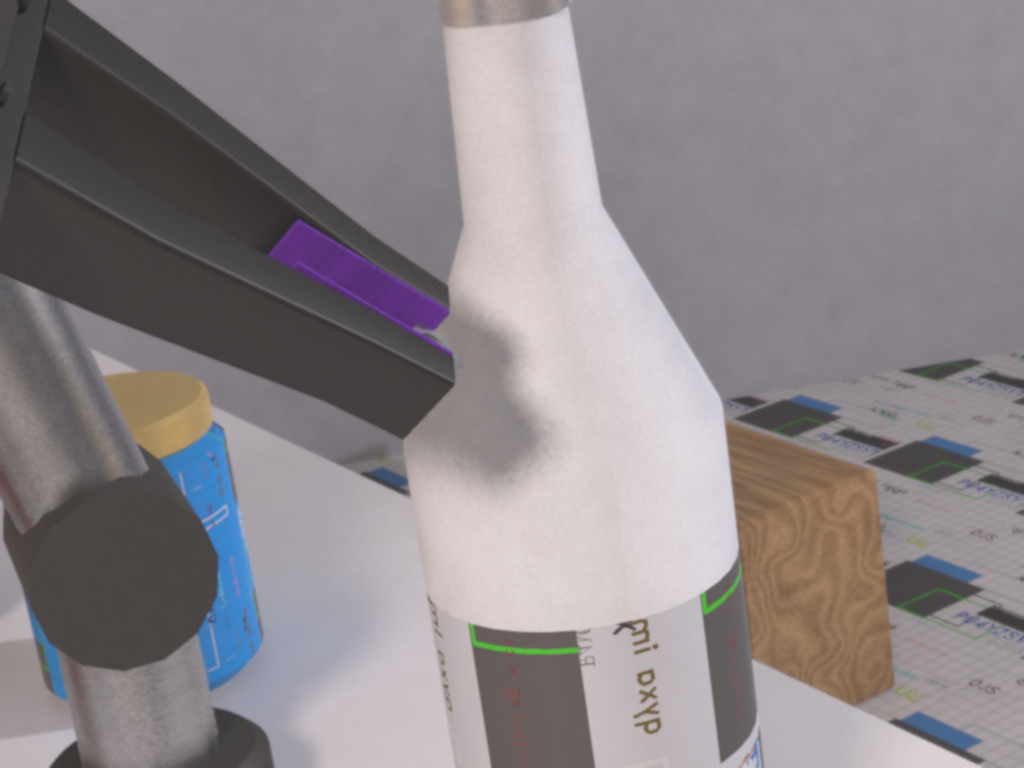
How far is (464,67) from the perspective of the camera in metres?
0.480

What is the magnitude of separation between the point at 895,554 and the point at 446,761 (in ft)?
6.945

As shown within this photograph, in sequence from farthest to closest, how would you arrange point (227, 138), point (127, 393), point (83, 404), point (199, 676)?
point (127, 393)
point (199, 676)
point (83, 404)
point (227, 138)

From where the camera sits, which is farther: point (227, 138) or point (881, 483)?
point (881, 483)

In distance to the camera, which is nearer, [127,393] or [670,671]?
[670,671]

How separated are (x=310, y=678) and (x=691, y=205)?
2.563 meters

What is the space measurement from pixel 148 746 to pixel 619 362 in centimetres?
27.4

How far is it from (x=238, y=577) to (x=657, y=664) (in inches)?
14.39

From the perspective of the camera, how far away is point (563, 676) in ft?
1.634

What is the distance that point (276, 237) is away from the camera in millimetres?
424

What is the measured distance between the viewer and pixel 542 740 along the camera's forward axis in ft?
1.658

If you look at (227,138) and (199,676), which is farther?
(199,676)

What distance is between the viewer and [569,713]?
501 millimetres

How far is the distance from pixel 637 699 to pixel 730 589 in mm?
35

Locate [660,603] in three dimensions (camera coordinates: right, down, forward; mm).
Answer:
(34, 50, 496)

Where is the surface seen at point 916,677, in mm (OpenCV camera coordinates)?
(459, 333, 2487)

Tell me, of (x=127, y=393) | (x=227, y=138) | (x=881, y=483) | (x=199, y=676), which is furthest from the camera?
(x=881, y=483)

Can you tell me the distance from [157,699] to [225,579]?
0.143 metres

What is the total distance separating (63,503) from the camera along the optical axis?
66.2 cm

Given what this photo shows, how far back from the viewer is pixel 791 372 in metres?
3.447

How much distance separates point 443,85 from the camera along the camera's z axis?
3246mm

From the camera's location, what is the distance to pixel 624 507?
48.6 centimetres

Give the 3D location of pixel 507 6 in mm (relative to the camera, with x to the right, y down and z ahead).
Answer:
(-1, -81, 472)
